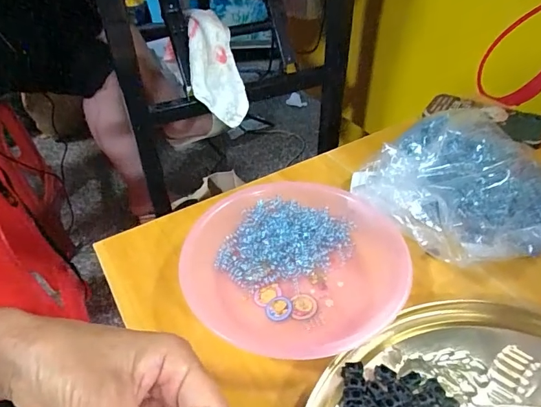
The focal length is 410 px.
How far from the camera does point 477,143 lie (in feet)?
1.351

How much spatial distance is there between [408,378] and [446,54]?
2.355 ft

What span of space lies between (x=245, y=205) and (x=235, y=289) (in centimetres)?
9.3

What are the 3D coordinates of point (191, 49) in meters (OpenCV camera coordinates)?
(-0.119, -0.231, 0.614)

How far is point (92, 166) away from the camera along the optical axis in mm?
1503

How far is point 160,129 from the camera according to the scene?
3.823 feet

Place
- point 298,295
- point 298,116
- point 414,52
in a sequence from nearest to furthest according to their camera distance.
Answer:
1. point 298,295
2. point 414,52
3. point 298,116

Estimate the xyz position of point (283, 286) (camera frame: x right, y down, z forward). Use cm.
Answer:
(1.2, 7.4, 36.6)

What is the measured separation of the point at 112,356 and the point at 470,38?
832 millimetres

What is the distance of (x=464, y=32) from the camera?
0.773m

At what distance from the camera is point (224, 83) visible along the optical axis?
0.626 metres

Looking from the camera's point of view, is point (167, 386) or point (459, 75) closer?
point (167, 386)

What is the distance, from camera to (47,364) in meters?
0.198

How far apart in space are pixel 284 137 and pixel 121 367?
137.8 cm

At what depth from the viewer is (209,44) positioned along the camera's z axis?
609mm

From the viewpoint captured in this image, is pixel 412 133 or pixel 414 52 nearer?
pixel 412 133

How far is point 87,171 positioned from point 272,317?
133.3cm

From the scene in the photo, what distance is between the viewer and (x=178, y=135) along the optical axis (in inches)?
47.56

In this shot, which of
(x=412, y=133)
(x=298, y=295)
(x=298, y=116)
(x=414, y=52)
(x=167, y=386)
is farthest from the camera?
(x=298, y=116)

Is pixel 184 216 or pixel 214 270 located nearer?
pixel 214 270

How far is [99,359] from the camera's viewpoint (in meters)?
0.201

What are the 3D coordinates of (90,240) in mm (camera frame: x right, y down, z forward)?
(-500, 104, 1140)

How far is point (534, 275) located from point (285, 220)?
0.251 metres
